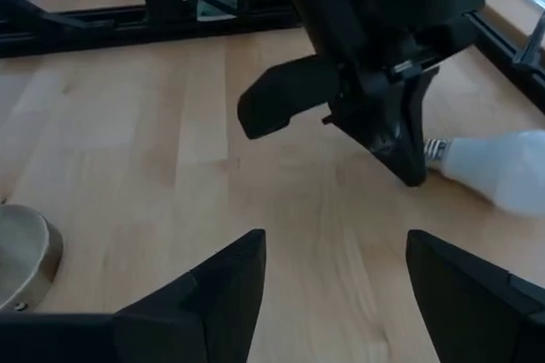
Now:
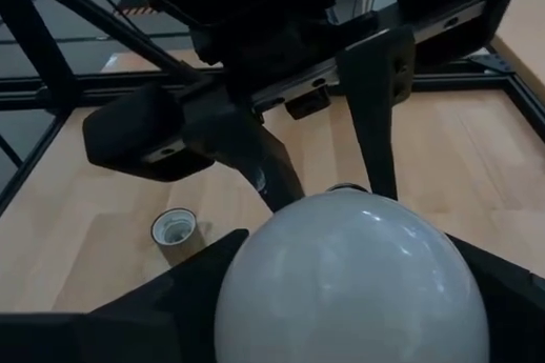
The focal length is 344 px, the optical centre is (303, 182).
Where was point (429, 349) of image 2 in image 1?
moved
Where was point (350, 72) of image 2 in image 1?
moved
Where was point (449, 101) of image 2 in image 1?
hidden
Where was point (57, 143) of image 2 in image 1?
out of view
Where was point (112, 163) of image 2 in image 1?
moved
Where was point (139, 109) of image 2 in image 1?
moved
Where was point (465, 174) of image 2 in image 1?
hidden
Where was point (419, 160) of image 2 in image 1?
hidden
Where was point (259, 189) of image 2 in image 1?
moved
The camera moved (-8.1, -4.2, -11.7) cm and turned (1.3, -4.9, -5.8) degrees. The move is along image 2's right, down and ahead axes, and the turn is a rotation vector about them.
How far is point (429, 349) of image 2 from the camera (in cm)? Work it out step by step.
In image 1: it moved, so can't triangulate
Depth by eye ~ 6.2 cm
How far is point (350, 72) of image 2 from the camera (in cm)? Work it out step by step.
In image 1: it moved, so can't triangulate
Depth by eye ~ 12.6 cm
